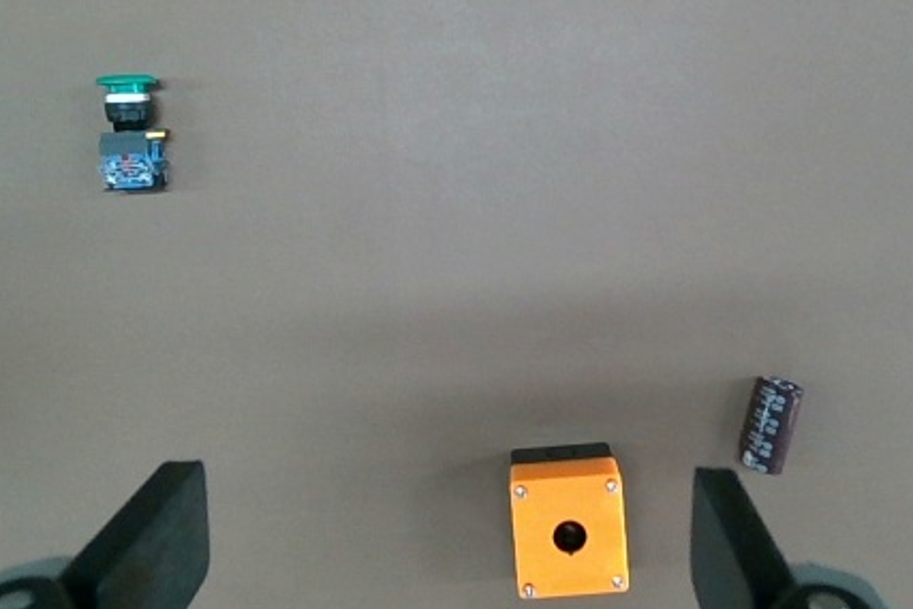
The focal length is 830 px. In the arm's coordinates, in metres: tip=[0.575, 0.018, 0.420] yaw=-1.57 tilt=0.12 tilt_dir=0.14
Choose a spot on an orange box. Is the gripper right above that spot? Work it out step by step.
Orange box: at (565, 494)
Going straight down, the gripper lands at: (501, 272)
Offset right in the image ≈ 0.041 m
Offset up in the image ≈ -0.139 m
Image right, in the arm's axes = (cos(yaw), sin(yaw)) = (cos(-1.57), sin(-1.57)) = (0.001, -1.000)
Image up, in the arm's axes = (-sin(yaw), cos(yaw)) = (1.000, 0.001)
Move = offset right · image right + offset up · image up = 0.041 · (0.001, -1.000) + (-0.139) · (1.000, 0.001) = (-0.139, -0.041) m
Target = tip + move = (0.575, 0.018) + (-0.139, -0.041) = (0.436, -0.023) m
Distance to move = √((-0.139)² + (-0.041)²) = 0.145 m
Lined up (within 0.02 m)? 0.145 ≥ 0.02, so no
